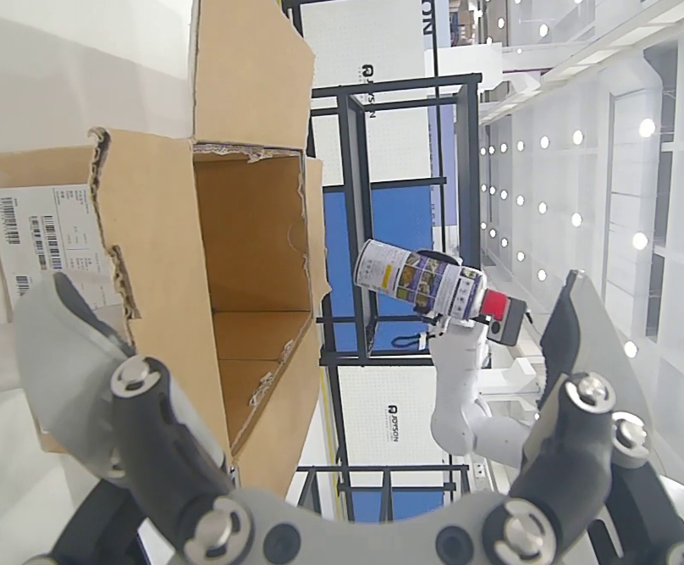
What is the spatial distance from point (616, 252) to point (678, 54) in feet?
7.989

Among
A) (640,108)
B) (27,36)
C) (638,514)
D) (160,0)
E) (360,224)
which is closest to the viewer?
(638,514)

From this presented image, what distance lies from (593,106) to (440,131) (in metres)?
3.663

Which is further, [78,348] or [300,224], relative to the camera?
[300,224]

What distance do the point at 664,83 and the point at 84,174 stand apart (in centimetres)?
600.5

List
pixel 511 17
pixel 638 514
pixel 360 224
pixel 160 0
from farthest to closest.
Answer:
pixel 511 17 → pixel 360 224 → pixel 160 0 → pixel 638 514

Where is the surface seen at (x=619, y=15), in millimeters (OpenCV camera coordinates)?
(3148, -3030, 4092)

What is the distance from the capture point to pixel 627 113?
4.692 meters

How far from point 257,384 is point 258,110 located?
0.840 ft

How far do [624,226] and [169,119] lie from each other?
19.430 feet

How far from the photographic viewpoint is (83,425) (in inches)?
3.30

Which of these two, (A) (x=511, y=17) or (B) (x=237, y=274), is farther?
(A) (x=511, y=17)

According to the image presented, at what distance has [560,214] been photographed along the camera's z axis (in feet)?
19.620

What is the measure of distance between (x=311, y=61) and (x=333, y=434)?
350.8 centimetres

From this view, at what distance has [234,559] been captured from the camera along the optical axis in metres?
0.057

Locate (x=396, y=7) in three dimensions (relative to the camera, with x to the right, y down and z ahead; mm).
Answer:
(395, -2019, 2808)

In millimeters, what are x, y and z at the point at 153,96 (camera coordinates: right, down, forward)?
(-225, -221, 480)

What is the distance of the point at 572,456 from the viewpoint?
0.069 m

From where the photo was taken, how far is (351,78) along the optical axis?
3011 mm

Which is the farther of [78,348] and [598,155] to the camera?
[598,155]

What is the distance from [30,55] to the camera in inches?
12.41

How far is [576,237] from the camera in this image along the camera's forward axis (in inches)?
224.67

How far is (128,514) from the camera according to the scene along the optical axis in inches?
3.43
